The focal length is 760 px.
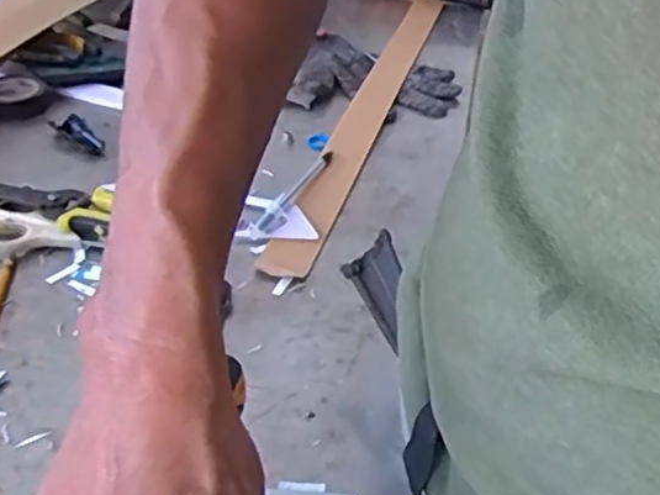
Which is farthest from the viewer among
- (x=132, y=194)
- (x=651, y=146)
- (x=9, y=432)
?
(x=9, y=432)

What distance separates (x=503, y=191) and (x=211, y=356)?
11.2 centimetres

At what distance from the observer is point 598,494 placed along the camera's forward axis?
0.233 meters

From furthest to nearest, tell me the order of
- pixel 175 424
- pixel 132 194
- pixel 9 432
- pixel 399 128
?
pixel 399 128
pixel 9 432
pixel 132 194
pixel 175 424

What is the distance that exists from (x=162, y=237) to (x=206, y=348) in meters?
0.041

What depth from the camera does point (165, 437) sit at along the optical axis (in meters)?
0.252

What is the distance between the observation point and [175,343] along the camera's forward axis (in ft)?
0.836

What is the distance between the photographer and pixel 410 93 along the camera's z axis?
31.82 inches

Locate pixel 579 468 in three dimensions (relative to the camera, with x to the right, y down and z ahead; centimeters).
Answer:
(8.0, 7.0, 23.6)

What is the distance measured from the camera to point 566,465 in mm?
240

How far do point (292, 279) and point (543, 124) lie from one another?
1.071 ft

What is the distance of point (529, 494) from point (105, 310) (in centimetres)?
16.4

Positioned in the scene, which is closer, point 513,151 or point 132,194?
point 513,151

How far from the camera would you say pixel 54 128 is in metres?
0.710

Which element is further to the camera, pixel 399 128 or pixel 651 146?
pixel 399 128

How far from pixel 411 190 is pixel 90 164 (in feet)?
0.901

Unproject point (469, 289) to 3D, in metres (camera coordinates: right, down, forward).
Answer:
(0.050, 0.015, 0.270)

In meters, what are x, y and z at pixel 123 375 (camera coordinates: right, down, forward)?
(-0.067, 0.042, 0.255)

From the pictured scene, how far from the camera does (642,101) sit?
0.622 feet

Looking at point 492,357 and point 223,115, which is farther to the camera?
point 223,115

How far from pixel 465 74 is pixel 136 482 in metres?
0.798

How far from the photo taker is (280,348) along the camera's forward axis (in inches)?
19.39

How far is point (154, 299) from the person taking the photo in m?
0.259
